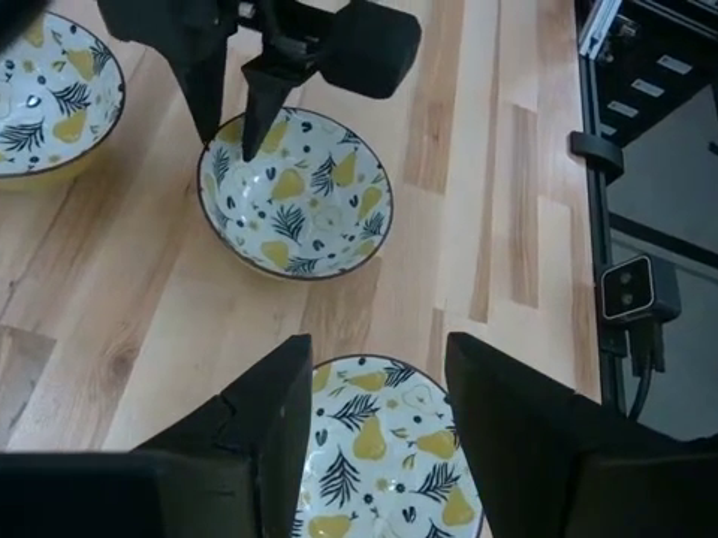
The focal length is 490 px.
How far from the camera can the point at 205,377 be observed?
0.916 feet

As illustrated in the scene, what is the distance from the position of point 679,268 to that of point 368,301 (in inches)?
75.28

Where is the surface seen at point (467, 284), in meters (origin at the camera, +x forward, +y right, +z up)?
(0.370, 0.082, -0.012)

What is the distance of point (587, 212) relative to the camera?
0.449 m

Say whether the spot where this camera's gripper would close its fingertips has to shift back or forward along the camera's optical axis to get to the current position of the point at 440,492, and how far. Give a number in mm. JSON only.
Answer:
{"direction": "forward", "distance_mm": 154}

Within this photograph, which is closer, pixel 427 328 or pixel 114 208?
pixel 114 208

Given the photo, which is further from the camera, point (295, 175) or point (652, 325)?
point (652, 325)

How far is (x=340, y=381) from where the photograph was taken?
0.862ft

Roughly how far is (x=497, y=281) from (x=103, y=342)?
0.278m

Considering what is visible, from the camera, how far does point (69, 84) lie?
0.306 meters

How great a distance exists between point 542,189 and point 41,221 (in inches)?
15.48

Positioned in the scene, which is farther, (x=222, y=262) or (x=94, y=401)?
(x=222, y=262)

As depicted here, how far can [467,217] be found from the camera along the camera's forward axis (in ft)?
1.309

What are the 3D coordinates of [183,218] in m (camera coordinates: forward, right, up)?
(0.317, -0.117, 0.033)

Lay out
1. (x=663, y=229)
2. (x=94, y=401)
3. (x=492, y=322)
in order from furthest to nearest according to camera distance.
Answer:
(x=663, y=229), (x=492, y=322), (x=94, y=401)

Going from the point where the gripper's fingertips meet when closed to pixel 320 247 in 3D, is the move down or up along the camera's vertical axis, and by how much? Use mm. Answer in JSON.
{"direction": "up", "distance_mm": 34}

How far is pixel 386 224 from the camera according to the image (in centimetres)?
30.1

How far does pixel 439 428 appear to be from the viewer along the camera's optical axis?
0.270m

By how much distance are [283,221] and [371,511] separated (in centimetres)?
18.8

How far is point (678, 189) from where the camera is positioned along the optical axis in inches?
80.59

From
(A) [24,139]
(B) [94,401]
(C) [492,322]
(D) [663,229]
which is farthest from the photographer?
(D) [663,229]

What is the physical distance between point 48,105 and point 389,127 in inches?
9.92

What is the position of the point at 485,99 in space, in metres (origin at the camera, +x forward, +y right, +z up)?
(0.470, 0.121, 0.163)

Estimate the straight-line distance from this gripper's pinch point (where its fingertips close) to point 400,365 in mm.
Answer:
158

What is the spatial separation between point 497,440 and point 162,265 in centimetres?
26.4

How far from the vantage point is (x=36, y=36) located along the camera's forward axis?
288 mm

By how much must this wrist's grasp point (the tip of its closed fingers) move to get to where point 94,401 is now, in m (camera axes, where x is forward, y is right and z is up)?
(0.145, -0.149, -0.052)
